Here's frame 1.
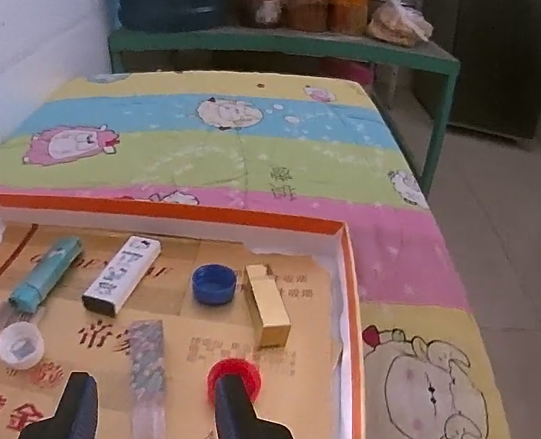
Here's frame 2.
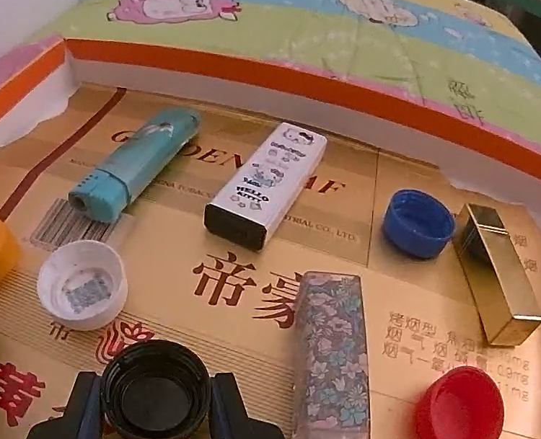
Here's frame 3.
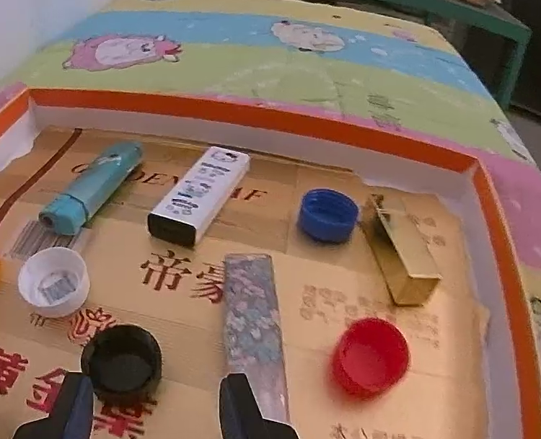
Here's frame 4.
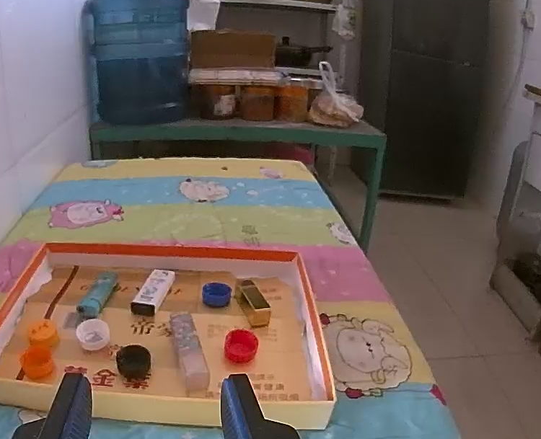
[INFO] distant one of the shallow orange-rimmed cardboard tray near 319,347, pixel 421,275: pixel 421,275
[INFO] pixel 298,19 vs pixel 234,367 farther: pixel 298,19
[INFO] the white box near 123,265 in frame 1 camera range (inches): 11.9
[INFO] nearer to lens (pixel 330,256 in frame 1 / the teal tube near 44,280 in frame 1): teal tube near 44,280 in frame 1
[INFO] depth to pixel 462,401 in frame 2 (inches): 5.1
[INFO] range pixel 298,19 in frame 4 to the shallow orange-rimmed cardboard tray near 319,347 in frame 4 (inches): 90.0
